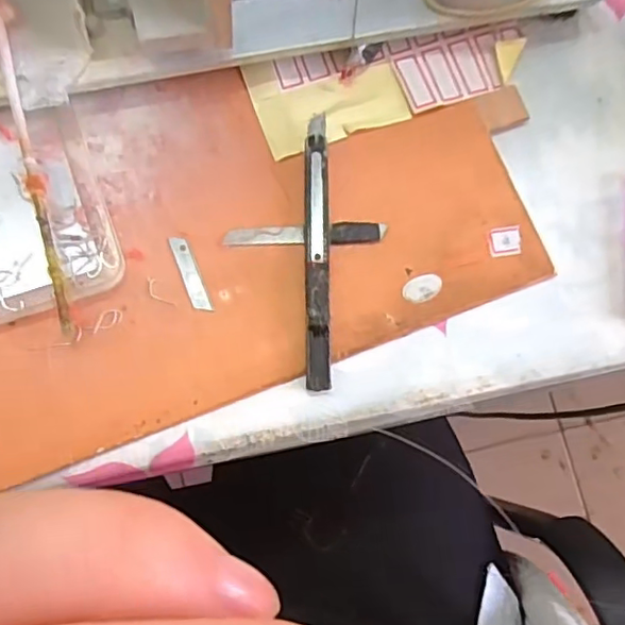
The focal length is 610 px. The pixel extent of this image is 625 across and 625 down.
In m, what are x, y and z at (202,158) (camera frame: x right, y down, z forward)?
(-0.058, -0.076, 0.325)

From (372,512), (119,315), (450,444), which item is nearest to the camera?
(119,315)

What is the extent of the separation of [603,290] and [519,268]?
0.145 ft

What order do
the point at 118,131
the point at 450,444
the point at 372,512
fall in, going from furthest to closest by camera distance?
the point at 450,444 > the point at 372,512 > the point at 118,131

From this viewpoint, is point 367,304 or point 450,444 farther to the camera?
point 450,444

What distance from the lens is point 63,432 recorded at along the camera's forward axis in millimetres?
274

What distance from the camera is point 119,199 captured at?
0.313 m

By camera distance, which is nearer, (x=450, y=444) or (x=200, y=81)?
(x=200, y=81)

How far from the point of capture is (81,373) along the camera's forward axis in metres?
0.285

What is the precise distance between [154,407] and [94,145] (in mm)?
140

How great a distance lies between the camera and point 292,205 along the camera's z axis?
1.056 feet

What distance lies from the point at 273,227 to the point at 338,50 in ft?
0.332

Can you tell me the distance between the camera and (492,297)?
0.318 metres

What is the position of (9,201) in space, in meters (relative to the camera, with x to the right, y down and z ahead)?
(-0.154, -0.055, 0.308)

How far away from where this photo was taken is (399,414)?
0.983 feet

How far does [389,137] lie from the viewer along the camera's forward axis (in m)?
0.337

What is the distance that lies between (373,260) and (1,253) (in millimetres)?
185

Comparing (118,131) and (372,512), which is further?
(372,512)

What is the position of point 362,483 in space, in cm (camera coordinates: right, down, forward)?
(3.2, 11.2, 38.9)

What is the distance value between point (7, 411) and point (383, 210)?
0.209 meters

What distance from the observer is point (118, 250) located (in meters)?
0.303

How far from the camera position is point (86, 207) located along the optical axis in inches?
12.17

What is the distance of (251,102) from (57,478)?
213 millimetres
